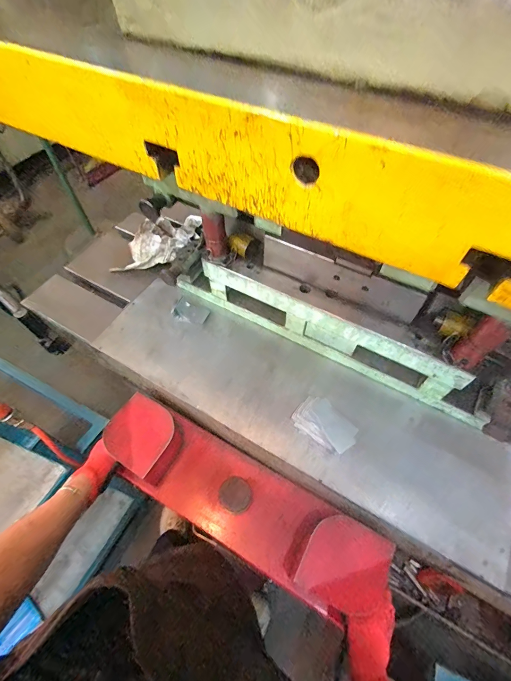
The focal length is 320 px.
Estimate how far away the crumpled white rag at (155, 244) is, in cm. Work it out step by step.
Opposite edges: (110, 272), (200, 217)
True size ≈ 26.5 cm
Apparent size = √((200 − 110)² + (272 − 217)²) = 105 px
Depth = focal length × true size ÷ apparent size = 320 × 26.5 ÷ 105 = 80.8 cm
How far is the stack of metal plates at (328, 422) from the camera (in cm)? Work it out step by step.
Opposite edges: (301, 403), (349, 449)
True size ≈ 11.6 cm
Apparent size = √((349 − 301)² + (449 − 403)²) = 66 px
Depth = focal length × true size ÷ apparent size = 320 × 11.6 ÷ 66 = 56.2 cm
